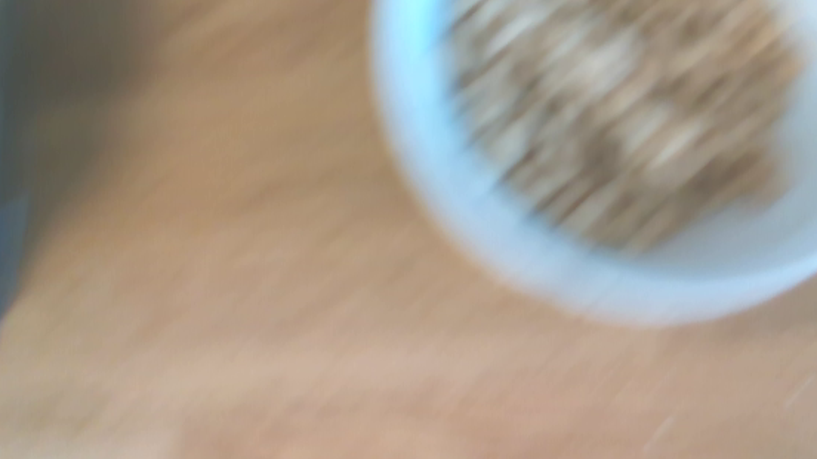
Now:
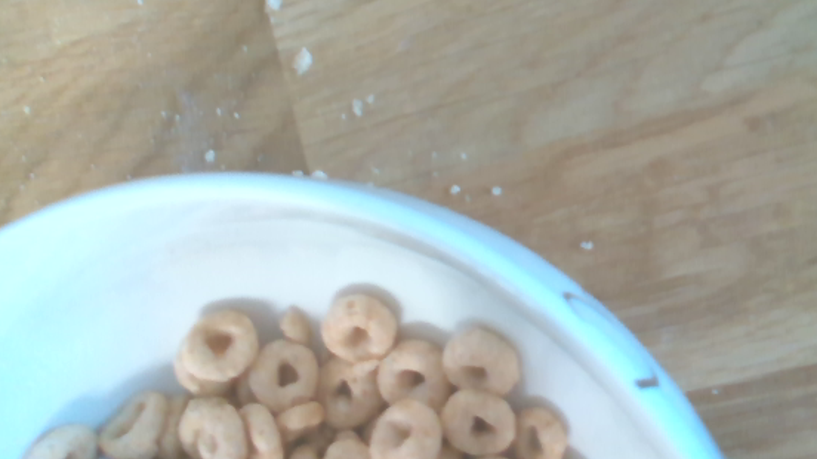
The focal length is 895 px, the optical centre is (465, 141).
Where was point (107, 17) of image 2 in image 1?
out of view
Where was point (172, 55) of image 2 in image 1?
out of view
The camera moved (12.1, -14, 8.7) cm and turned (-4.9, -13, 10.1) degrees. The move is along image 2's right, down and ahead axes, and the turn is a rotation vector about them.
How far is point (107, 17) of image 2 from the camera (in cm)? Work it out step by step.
Same point in image 1: out of view, so can't triangulate
Depth by eye ≈ 19.1 cm
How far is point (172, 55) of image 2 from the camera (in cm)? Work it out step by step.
Same point in image 1: out of view, so can't triangulate
Depth by eye ≈ 18.7 cm
